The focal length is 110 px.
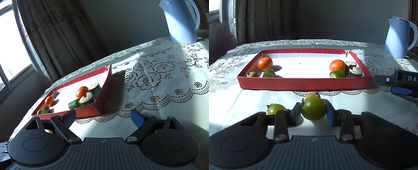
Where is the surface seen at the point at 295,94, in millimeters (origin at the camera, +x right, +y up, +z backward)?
(-37, -19, -236)

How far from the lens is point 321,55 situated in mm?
388

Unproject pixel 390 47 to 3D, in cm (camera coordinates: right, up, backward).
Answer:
(44.0, 20.5, -51.3)

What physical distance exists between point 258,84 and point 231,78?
0.438 ft

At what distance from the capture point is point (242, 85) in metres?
0.227

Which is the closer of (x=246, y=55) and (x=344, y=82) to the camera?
(x=344, y=82)

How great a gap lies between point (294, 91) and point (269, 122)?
148mm

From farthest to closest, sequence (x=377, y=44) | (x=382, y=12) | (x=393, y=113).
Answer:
1. (x=382, y=12)
2. (x=377, y=44)
3. (x=393, y=113)

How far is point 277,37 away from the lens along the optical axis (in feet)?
3.034

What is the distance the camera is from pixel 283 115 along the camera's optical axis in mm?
93

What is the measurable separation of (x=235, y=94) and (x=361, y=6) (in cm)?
144.4

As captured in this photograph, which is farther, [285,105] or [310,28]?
[310,28]

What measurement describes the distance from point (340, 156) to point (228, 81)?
331 mm

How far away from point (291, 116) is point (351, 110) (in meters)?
0.137

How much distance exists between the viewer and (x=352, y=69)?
27.0cm

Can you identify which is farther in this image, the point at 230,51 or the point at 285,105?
the point at 230,51

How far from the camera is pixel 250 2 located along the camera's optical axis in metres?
0.520

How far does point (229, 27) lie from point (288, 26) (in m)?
0.688

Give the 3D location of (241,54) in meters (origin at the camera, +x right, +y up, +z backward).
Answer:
(-0.326, 0.133, -0.428)

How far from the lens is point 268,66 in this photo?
293mm

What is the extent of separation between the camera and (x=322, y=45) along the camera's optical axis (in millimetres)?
537

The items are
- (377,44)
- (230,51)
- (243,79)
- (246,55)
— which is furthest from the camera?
(377,44)

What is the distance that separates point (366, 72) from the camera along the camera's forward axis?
0.262 meters
